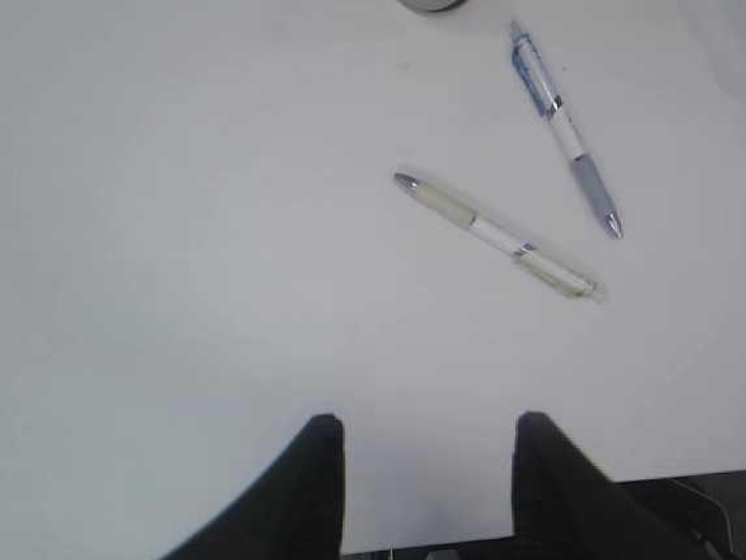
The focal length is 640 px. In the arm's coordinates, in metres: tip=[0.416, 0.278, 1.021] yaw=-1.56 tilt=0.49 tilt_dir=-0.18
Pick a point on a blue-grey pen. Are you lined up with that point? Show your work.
Blue-grey pen: pixel (527, 61)
Going straight down, the gripper lands at: (378, 395)
Gap right in the image ≈ 0.087 m
Gap up in the image ≈ 0.201 m
Image right, in the arm's axes = (cos(yaw), sin(yaw)) = (cos(-1.56), sin(-1.56)) = (0.011, -1.000)
Image up, in the arm's axes = (-sin(yaw), cos(yaw)) = (1.000, 0.011)
Move = gap right * image right + gap up * image up = 0.087 * (0.011, -1.000) + 0.201 * (1.000, 0.011) = (0.202, -0.085) m
New position = tip + move = (0.416, 0.278) + (0.202, -0.085) = (0.618, 0.193) m
Distance to move = sqrt(0.202^2 + (-0.085)^2) = 0.219 m
Lined up (within 0.02 m)? 0.219 >= 0.02, so no
